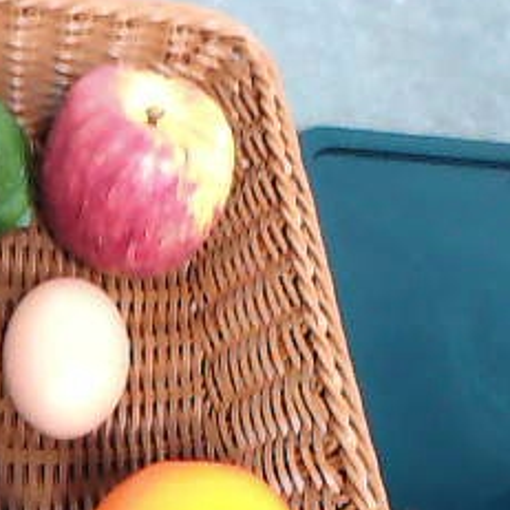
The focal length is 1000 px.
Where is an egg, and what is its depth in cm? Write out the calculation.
Position in the image: (69, 341)
Edge pixels: (66, 279), (66, 438)
Apparent size = 438 - 279 = 159 px
True size ≈ 5.7 cm
Depth = focal length × true size / apparent size = 1000 × 5.7 / 159 = 35.8 cm
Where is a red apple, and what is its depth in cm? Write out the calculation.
Position in the image: (137, 164)
Edge pixels: (114, 270), (159, 72)
Apparent size = √((159 - 114)² + (270 - 72)²) = 203 px
True size ≈ 7.6 cm
Depth = focal length × true size / apparent size = 1000 × 7.6 / 203 = 37.4 cm
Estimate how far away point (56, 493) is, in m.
0.354
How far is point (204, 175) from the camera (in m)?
0.357
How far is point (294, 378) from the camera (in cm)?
36.1
